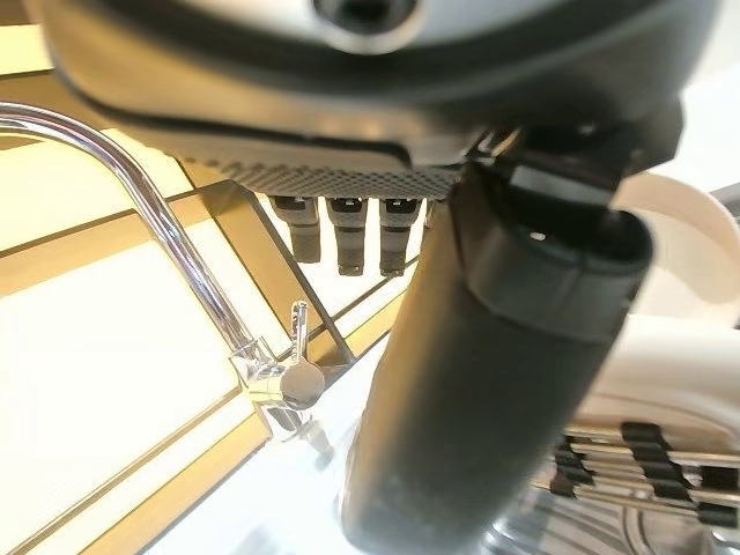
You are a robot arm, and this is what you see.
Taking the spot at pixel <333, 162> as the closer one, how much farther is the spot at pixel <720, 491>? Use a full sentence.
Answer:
Behind the spot at pixel <333, 162>, at a greater camera distance, sits the spot at pixel <720, 491>, by 130 millimeters.
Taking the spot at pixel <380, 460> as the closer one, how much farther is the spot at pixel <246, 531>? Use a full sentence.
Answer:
Behind the spot at pixel <380, 460>, at a greater camera distance, sits the spot at pixel <246, 531>, by 205 millimeters.
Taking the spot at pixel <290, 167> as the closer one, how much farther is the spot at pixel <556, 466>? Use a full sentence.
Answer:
Behind the spot at pixel <290, 167>, at a greater camera distance, sits the spot at pixel <556, 466>, by 186 millimeters.
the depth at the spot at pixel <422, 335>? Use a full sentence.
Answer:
The camera is separated from the spot at pixel <422, 335> by 64 millimeters.
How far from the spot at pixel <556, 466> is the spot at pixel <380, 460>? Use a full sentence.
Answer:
The real-world distance between the spot at pixel <380, 460> and the spot at pixel <556, 466> is approximately 233 millimeters.
